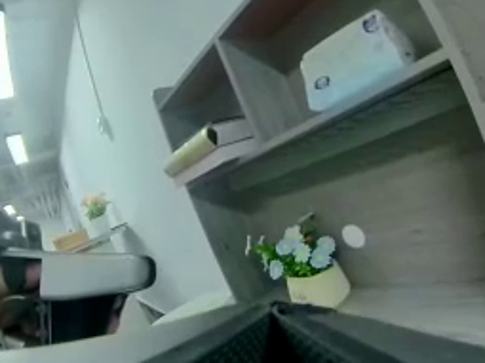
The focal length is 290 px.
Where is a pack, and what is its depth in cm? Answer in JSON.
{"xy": [360, 57], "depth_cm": 33.9}
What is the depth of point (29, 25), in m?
1.82
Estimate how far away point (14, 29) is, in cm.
175.7
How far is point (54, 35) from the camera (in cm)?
205.2
